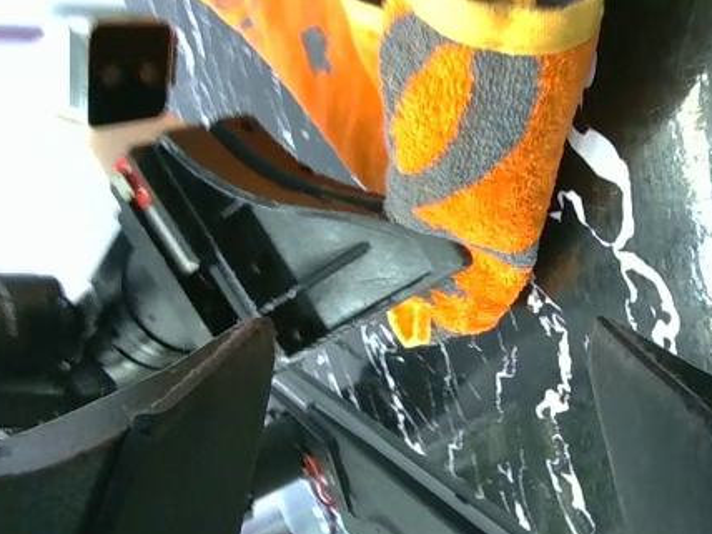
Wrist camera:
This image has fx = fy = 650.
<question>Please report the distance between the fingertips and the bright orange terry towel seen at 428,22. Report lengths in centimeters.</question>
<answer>About 7.0 centimetres from the bright orange terry towel seen at 428,22.</answer>
